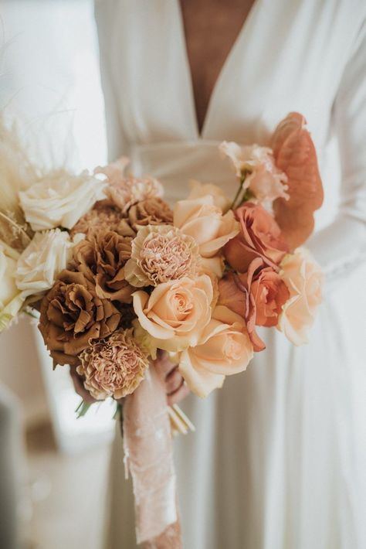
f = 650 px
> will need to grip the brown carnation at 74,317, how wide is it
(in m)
About 0.080 m
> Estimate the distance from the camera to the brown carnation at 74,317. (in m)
About 0.580 m
